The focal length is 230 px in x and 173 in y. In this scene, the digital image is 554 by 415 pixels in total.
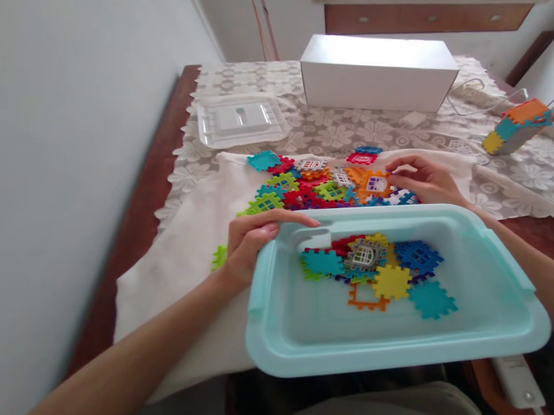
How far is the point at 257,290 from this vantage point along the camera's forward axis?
0.697ft

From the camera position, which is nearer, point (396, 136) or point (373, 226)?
point (373, 226)

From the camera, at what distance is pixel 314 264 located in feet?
0.996

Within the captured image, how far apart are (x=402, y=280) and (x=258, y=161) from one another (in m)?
0.354

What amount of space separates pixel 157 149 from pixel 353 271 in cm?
52.1

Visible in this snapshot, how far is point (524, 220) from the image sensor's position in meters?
0.289

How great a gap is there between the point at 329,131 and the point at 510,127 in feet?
1.217

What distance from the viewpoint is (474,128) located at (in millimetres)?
427

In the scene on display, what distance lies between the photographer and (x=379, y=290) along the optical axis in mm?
266

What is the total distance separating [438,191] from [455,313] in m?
0.203

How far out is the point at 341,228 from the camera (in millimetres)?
274

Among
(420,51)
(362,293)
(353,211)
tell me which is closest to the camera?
(353,211)

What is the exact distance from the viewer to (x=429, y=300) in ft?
0.835

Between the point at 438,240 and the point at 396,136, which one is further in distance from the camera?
the point at 396,136

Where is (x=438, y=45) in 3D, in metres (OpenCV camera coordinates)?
(0.383, -0.529, 0.441)

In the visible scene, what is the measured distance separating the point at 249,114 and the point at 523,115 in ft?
1.892

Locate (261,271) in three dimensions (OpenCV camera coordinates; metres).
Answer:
(-0.011, 0.077, 0.223)

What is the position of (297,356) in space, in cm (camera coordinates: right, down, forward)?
(1.6, 14.3, 17.2)

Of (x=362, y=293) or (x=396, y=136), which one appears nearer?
(x=362, y=293)

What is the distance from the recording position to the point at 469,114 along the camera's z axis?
45.6 cm

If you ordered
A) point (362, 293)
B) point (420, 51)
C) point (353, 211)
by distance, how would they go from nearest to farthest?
point (353, 211) → point (362, 293) → point (420, 51)

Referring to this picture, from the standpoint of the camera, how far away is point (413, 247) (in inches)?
11.36

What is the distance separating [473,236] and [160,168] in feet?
1.843
